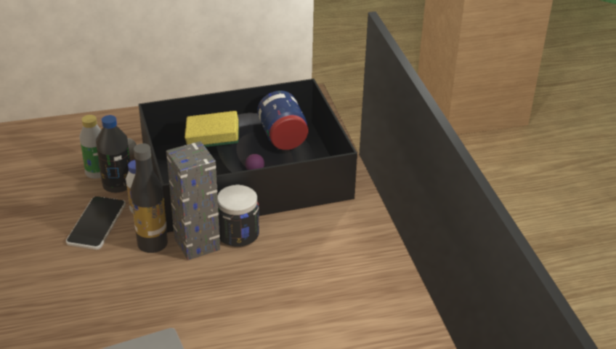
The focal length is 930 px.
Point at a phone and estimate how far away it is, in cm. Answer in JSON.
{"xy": [96, 222], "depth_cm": 187.5}
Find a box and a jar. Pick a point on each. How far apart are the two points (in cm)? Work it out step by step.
Box: at (194, 199), depth ~ 172.4 cm
Jar: at (238, 216), depth ~ 178.7 cm
Gap across the image ~ 8.5 cm
Depth gap = 178.7 - 172.4 = 6.3 cm
Straight-line distance = sqrt(gap across the image**2 + depth gap**2) = sqrt(8.5**2 + 6.3**2) = 10.6 cm
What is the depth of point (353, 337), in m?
1.654
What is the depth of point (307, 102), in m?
2.148
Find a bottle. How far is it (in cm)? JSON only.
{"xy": [90, 146], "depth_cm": 195.3}
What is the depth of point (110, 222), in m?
1.876
